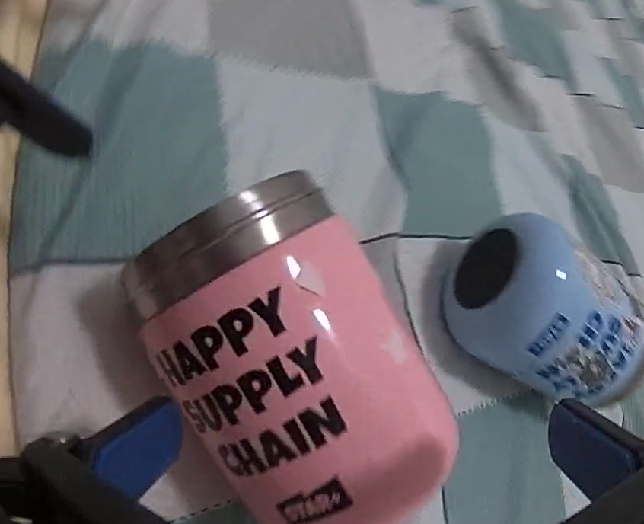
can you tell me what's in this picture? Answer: a pink container with a metal rim and black lettering lies on a green, white and grey patchwork-patterned cloth near a smaller light blue object, with parts of a gripper at the edges.
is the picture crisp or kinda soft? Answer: a bit soft and grainy
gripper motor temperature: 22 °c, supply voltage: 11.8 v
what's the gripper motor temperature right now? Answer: 22 °c
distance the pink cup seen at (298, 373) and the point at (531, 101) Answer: 38.1 cm
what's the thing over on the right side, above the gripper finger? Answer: a rounded light blue object with a dark oval spot
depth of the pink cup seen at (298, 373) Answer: 15.8 cm
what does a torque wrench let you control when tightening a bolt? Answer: how much torque is applied
